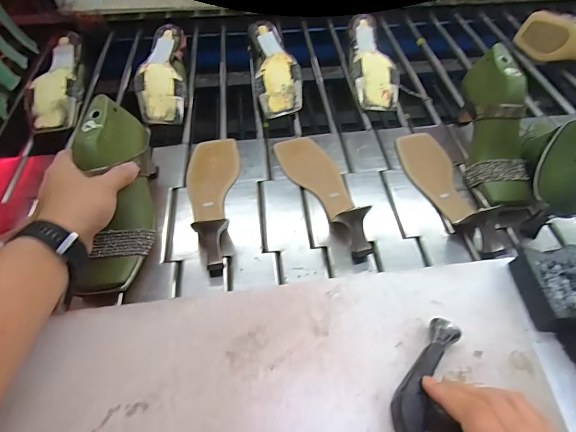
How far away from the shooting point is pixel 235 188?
0.52 metres

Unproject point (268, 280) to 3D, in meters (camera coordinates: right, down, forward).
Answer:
(-0.024, 0.081, 0.440)

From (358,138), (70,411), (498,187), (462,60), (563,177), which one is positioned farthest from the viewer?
(462,60)

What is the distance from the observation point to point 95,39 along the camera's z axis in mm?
755

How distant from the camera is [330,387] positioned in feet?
1.04

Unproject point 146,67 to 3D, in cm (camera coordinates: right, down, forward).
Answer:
(-24.4, -25.7, 60.7)

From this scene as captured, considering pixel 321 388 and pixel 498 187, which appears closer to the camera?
pixel 321 388

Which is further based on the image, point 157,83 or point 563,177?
point 157,83

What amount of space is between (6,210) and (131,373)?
370 millimetres

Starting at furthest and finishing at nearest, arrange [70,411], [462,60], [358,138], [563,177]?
[462,60]
[358,138]
[563,177]
[70,411]

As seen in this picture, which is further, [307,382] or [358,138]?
[358,138]

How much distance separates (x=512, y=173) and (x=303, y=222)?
302mm

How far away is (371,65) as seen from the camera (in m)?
0.63

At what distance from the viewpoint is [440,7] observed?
89.5 cm

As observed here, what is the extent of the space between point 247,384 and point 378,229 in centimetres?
26.7

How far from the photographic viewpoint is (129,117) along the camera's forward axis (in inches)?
18.09

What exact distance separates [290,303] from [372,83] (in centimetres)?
44.9

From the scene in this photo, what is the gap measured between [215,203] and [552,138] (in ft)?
1.51

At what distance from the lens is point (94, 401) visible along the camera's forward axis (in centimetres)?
30.9

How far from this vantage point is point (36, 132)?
1.889ft

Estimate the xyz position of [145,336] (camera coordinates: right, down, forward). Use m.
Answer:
(-0.139, 0.118, 0.342)

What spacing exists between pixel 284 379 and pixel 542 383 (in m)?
0.24

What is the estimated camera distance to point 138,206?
45.1 centimetres
